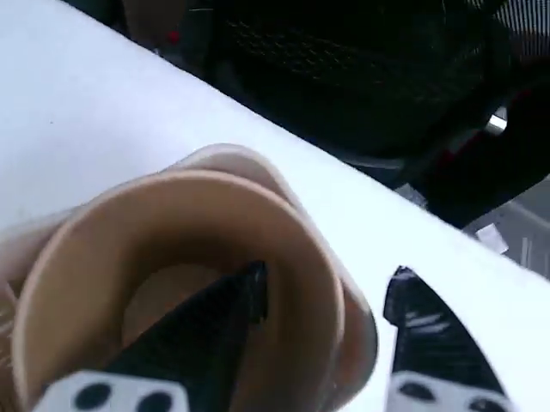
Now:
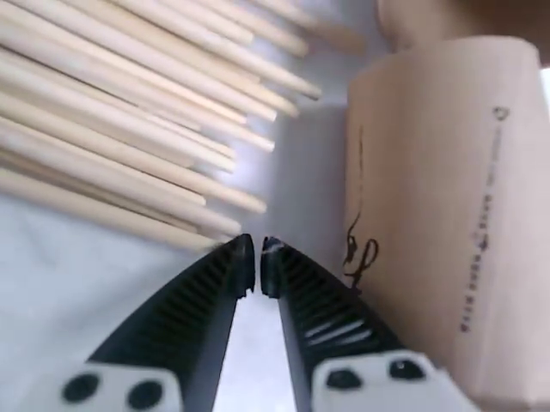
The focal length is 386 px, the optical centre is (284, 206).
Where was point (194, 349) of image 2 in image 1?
on the gripper
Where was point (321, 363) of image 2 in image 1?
on the gripper
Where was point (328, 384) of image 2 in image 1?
on the gripper
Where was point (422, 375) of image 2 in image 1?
on the gripper
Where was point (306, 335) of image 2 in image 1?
on the gripper
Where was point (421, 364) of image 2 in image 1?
on the gripper
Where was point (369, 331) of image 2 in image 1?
on the gripper
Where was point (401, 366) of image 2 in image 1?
on the gripper
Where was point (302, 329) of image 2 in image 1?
on the gripper
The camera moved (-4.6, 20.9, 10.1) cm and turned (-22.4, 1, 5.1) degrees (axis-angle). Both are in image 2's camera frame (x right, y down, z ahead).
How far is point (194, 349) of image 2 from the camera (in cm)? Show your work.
Same point in image 1: it moves with the camera, so can't triangulate
Depth by eye ≈ 8.6 cm
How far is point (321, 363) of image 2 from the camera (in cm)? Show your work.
Same point in image 1: it moves with the camera, so can't triangulate
Depth by eye ≈ 8.0 cm
